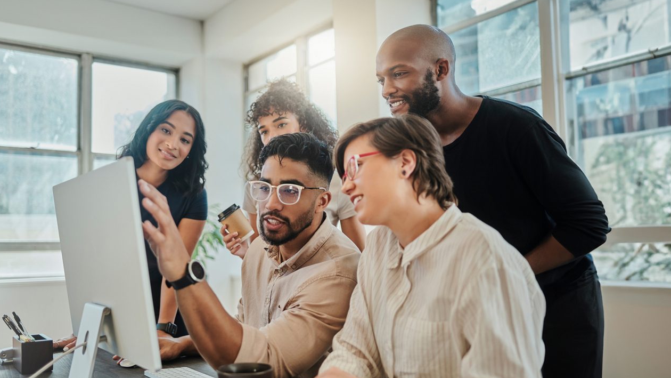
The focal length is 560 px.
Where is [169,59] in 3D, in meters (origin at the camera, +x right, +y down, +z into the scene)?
(-1.66, -1.29, 5.61)

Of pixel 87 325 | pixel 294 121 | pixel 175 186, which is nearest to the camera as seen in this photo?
pixel 87 325

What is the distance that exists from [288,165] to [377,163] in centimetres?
48

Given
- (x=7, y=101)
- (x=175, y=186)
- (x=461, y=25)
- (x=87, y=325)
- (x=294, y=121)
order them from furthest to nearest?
1. (x=7, y=101)
2. (x=461, y=25)
3. (x=294, y=121)
4. (x=175, y=186)
5. (x=87, y=325)

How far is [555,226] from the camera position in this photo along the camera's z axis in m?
1.56

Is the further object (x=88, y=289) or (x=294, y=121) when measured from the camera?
(x=294, y=121)

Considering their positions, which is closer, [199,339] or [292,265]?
[199,339]

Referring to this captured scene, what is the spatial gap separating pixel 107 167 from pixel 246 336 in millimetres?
472

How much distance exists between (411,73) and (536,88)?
177 cm

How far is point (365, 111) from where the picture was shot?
3633 millimetres

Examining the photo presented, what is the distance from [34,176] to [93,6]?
1.59 meters

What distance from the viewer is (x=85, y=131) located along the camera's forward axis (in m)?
5.22

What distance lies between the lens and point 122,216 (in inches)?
38.8

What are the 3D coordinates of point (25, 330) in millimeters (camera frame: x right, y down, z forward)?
(-919, 418, 1664)

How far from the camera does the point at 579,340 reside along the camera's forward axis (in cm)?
159

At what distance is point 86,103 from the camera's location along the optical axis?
17.2 ft

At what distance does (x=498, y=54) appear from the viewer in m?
3.42

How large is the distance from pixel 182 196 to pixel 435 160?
1310mm

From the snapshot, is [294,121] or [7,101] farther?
[7,101]

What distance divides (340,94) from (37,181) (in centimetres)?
297

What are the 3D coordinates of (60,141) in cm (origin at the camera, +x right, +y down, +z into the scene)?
(-252, -44, 514)

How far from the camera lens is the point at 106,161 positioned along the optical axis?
5.30 meters

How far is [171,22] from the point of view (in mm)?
5395
